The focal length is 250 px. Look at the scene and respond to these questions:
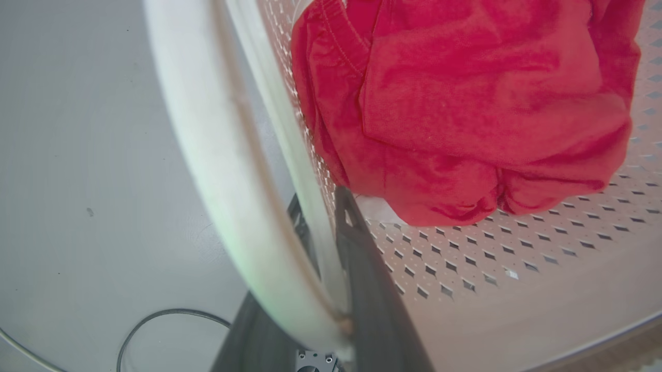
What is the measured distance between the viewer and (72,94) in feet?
1.07

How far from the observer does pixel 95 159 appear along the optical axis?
0.34m

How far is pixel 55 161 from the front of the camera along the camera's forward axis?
0.34 metres

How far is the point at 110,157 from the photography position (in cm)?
33.5

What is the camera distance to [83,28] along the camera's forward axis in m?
0.31

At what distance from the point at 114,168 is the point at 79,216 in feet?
0.32

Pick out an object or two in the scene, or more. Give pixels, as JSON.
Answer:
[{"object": "white handle", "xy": [206, 155]}]

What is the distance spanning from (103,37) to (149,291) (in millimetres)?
360

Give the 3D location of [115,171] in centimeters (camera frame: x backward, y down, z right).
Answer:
(-33.7, -0.9, -29.2)

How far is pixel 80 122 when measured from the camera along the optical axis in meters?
0.33

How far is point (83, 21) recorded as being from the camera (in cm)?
31.2

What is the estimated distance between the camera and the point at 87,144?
33.6cm

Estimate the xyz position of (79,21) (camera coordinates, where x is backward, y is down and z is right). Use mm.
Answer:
(-312, -205, -330)
